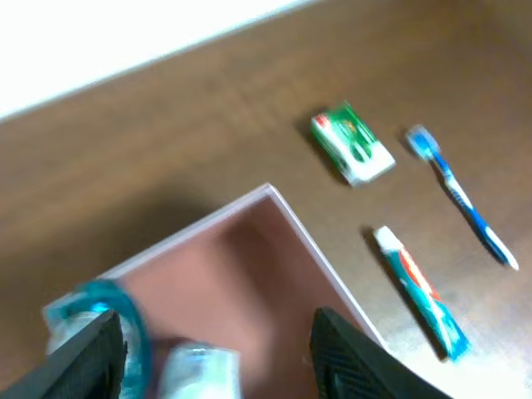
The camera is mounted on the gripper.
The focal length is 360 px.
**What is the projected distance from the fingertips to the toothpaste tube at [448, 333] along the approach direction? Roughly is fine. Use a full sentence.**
Along the gripper's pointing direction, the toothpaste tube at [448, 333] lies ahead of the fingertips by 19 centimetres.

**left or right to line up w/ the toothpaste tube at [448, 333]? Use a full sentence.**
The lateral correction needed for the toothpaste tube at [448, 333] is to the right.

